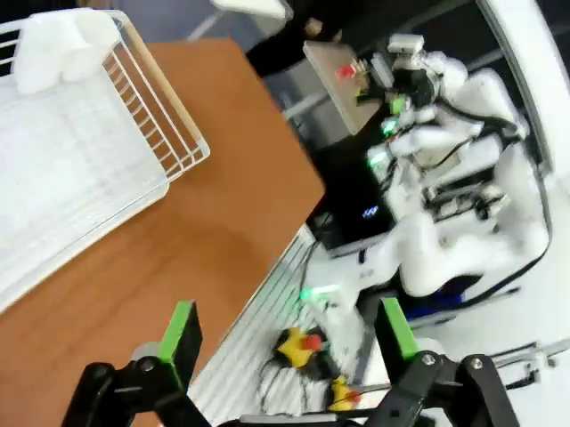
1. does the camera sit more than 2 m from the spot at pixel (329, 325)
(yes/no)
no
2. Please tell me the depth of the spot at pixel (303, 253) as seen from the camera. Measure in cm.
100.9
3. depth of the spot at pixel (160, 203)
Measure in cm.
53.6
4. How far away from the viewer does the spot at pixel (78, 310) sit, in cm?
36.4
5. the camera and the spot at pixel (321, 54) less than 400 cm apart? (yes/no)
yes
